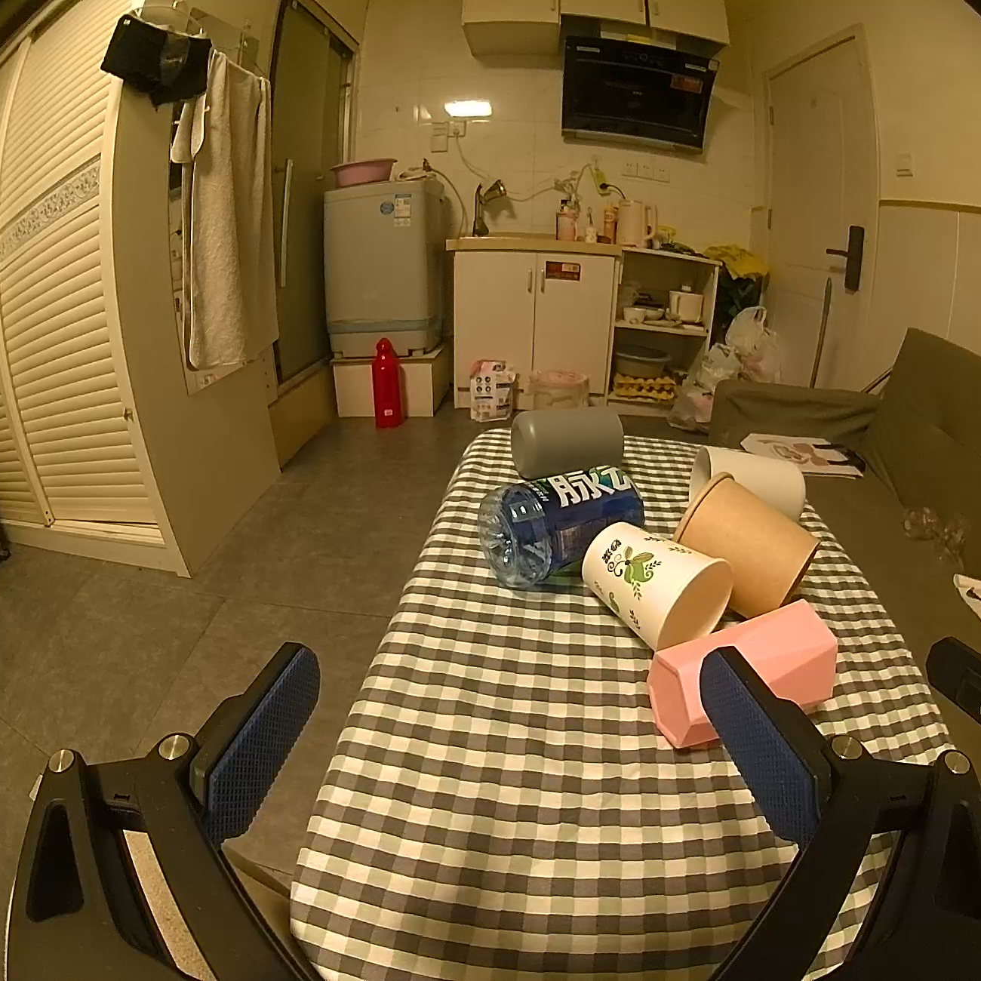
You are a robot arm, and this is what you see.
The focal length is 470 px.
A mislabeled point sits on the pink faceted cup @ (x=789, y=656) although it was supposed to mark the grey cup @ (x=567, y=438). Is the mistake an offset to the right or left?
Right
To pass between the brown paper cup @ (x=748, y=548) and the grey cup @ (x=567, y=438) without going around either, which side of the brown paper cup @ (x=748, y=548) should the fingers skim past, right or left?
Left
To get the pink faceted cup @ (x=789, y=656) out of the picture by the shortest sideways route, do I slide it left or right?
Right
If I poke the white leaf-print paper cup @ (x=647, y=582) on its right side, will it slide toward the centre of the photo?
Yes
